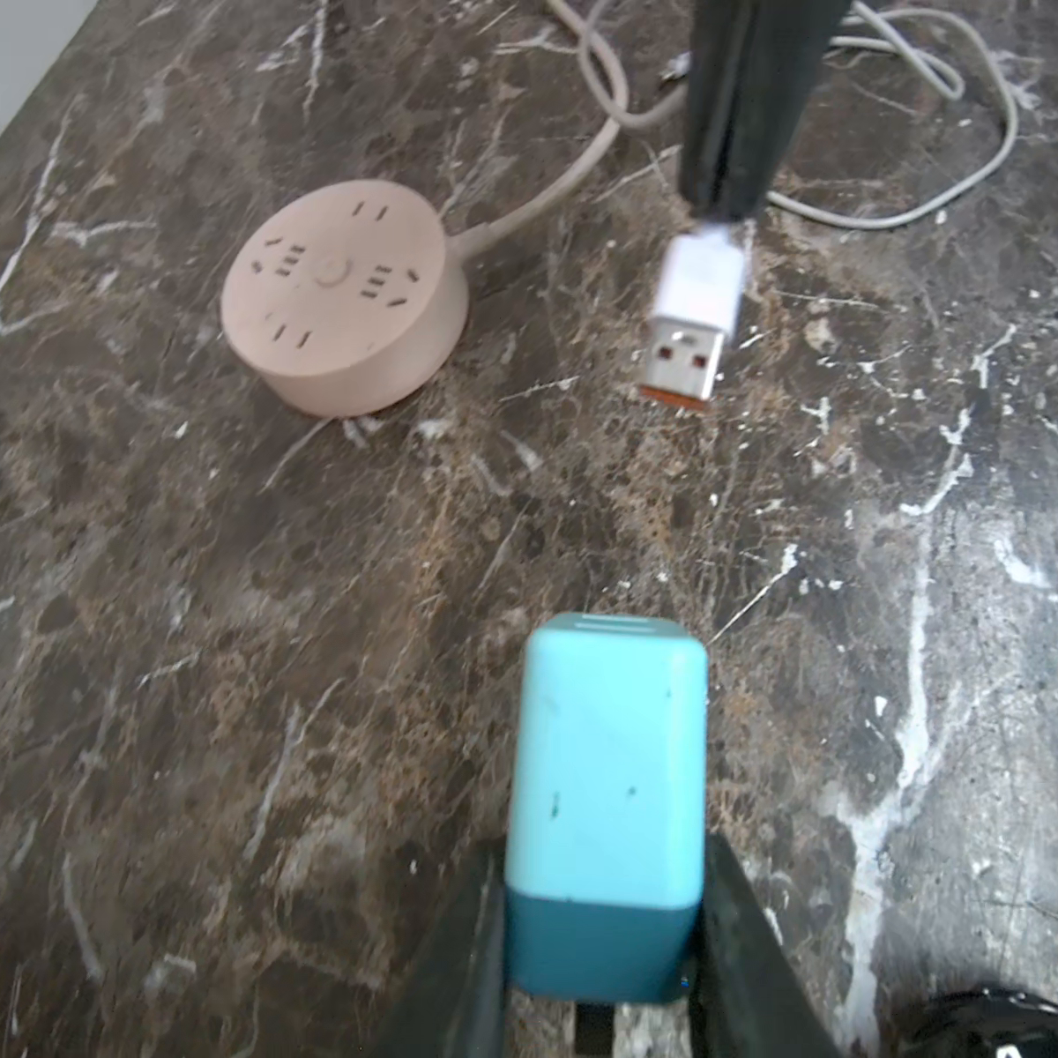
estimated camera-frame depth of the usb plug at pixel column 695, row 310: 10.0 cm
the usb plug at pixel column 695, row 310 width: 1.4 cm
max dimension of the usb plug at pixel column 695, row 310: 3.1 cm
